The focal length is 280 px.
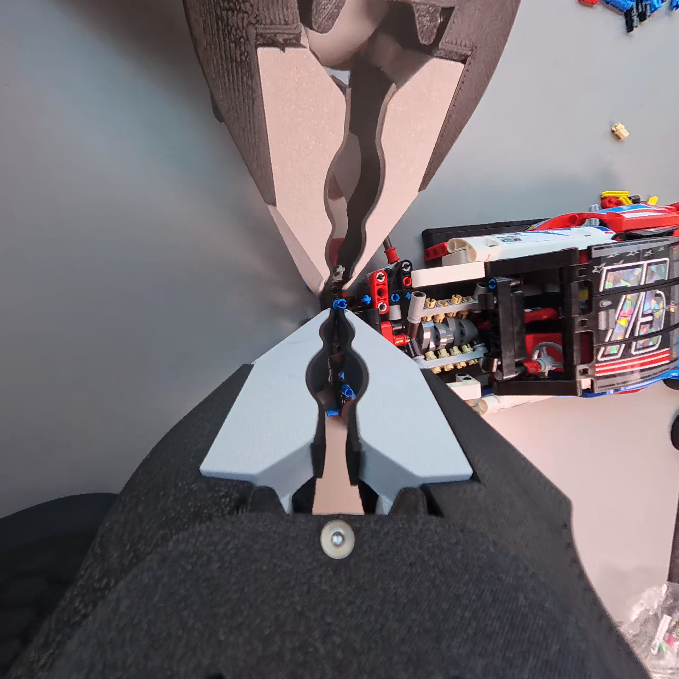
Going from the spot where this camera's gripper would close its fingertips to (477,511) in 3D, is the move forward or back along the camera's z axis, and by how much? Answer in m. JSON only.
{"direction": "back", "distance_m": 0.096}

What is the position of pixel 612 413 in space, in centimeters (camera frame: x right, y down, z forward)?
(23.3, 6.3, 24.3)

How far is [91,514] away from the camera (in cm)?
14.3

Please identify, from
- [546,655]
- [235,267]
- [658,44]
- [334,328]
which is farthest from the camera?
[658,44]

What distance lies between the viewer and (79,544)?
0.14 m

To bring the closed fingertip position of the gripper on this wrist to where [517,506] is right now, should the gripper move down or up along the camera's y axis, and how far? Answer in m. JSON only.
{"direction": "down", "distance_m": 0.048}

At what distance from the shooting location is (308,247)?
0.392 feet

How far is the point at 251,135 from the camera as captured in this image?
8.3cm

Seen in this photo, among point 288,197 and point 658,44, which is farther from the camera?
point 658,44

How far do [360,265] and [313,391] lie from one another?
2.77 inches

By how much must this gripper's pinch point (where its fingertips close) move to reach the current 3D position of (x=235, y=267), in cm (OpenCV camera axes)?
(-5.8, -2.6, 0.7)

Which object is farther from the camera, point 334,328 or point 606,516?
point 606,516

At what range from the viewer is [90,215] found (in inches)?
5.55

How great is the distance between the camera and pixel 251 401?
82 mm

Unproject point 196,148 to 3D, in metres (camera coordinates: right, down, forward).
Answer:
(-0.075, -0.100, 0.149)

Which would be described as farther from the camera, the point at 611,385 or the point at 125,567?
the point at 611,385

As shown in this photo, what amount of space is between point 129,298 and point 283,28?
13.6 centimetres

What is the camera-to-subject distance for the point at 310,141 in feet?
0.29

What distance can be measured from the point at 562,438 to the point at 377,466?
9.49 inches

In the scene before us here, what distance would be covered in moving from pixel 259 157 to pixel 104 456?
0.553ft

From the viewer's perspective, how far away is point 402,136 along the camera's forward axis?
0.321ft

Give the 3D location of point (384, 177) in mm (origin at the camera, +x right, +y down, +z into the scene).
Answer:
(17, -61, 107)

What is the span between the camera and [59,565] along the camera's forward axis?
13.4 centimetres

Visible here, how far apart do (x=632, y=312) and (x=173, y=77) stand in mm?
257

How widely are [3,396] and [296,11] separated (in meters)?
0.20

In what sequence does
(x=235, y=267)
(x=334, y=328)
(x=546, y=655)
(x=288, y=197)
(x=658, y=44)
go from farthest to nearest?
(x=658, y=44) → (x=235, y=267) → (x=334, y=328) → (x=288, y=197) → (x=546, y=655)

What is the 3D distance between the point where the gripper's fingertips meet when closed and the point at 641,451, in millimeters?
313
